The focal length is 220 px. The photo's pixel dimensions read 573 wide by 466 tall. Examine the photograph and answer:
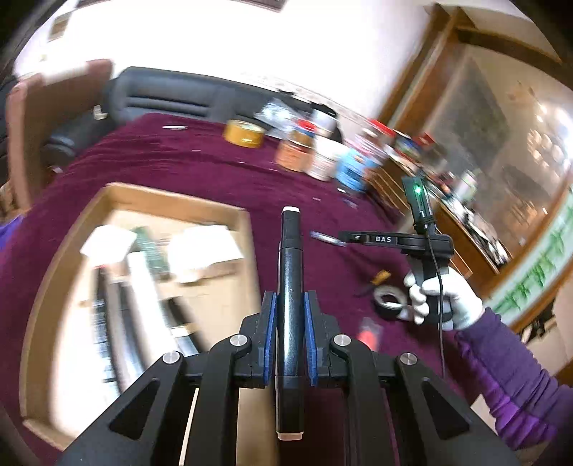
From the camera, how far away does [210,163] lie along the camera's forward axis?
44.0cm

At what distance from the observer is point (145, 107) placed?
102.0cm

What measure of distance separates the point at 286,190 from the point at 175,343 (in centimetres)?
39.8

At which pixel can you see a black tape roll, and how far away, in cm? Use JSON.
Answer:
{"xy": [389, 303], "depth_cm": 31.2}

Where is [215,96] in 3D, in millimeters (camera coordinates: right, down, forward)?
(-478, -956, 1160)

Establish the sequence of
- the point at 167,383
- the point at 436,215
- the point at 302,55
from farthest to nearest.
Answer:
the point at 302,55 → the point at 436,215 → the point at 167,383

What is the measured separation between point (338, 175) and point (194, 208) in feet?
1.455

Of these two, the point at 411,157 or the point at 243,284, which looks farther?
the point at 411,157

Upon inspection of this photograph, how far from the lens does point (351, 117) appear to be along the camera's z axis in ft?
5.528

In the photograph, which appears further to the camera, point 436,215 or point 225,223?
point 436,215

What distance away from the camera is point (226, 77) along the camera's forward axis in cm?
125.3

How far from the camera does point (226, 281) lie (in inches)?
9.96

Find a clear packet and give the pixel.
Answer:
[369,332]

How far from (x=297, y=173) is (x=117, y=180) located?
17.17 inches

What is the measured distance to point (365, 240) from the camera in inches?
11.11

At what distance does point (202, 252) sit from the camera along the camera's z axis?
236mm

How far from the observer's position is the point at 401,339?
30.0 cm

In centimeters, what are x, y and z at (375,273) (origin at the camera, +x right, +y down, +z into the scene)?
(17.0, 5.9, 40.2)

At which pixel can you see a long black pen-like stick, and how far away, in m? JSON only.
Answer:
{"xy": [291, 283], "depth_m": 0.123}

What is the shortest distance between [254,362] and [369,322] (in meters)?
0.279

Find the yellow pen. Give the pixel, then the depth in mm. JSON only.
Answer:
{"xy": [380, 278], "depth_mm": 368}

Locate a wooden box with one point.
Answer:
[61,276]
